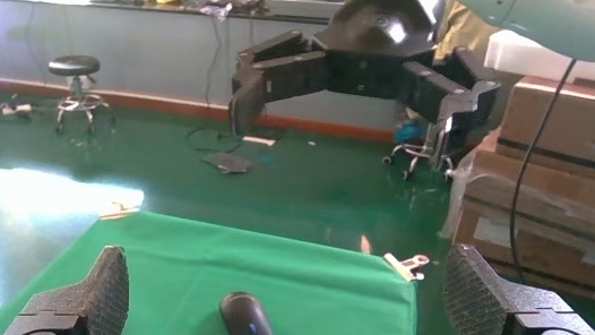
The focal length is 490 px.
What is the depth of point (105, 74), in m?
3.616
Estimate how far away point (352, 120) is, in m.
3.307
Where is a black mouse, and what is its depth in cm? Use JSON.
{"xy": [246, 320], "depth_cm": 68.1}
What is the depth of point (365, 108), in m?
3.236
